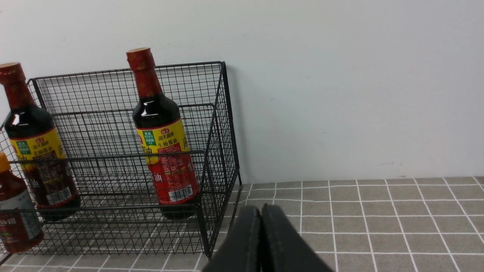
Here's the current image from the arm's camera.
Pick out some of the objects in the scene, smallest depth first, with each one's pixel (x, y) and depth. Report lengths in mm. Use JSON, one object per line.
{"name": "soy sauce bottle", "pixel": [158, 121], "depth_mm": 464}
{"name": "soy sauce bottle", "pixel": [20, 232], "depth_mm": 496}
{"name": "soy sauce bottle", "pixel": [32, 132], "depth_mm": 503}
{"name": "black wire rack", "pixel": [119, 212], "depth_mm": 629}

